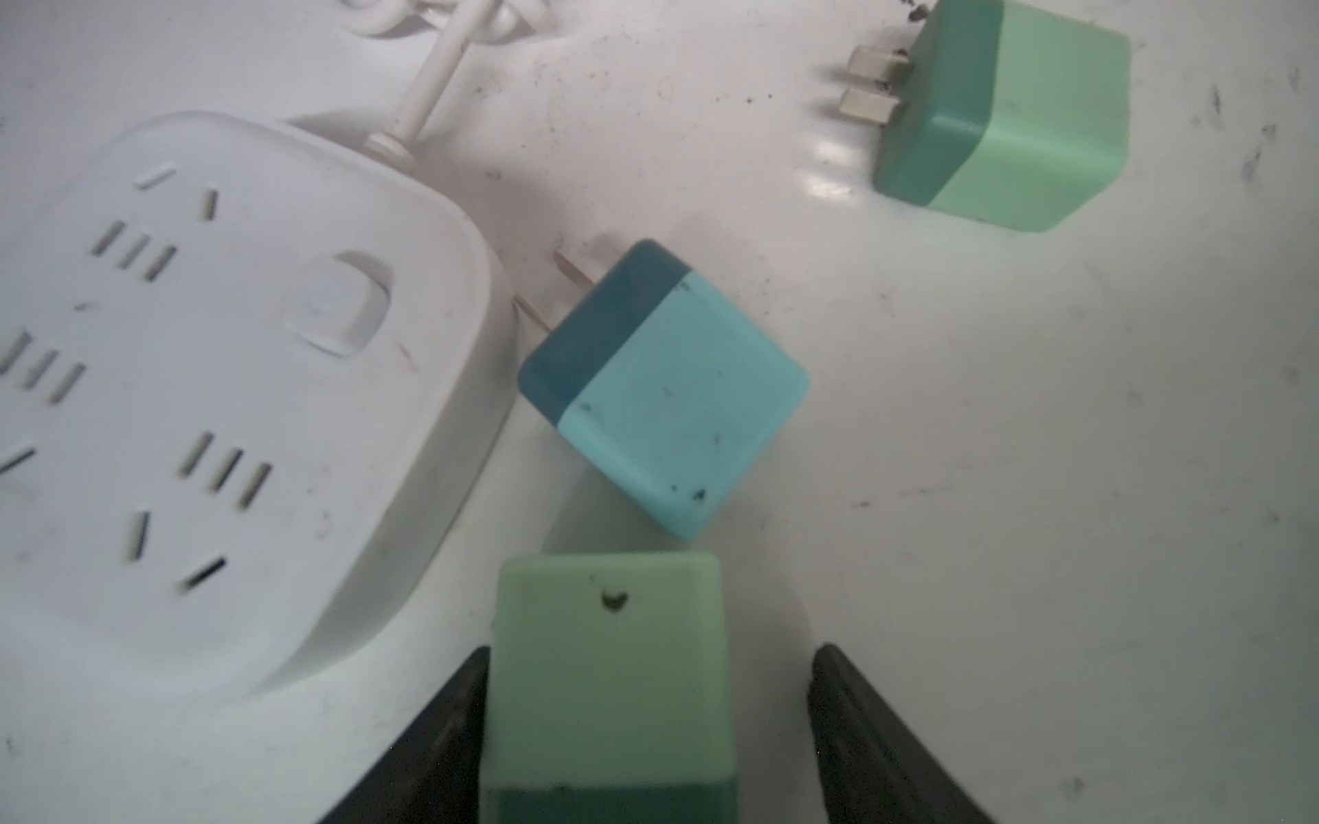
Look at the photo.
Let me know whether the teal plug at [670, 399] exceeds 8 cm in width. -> no
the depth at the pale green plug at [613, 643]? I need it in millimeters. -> 77 mm
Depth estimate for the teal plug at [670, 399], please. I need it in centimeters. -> 8.6 cm
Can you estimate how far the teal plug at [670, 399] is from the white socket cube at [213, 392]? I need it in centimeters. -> 8.2 cm
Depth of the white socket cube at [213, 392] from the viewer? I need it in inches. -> 3.3 in
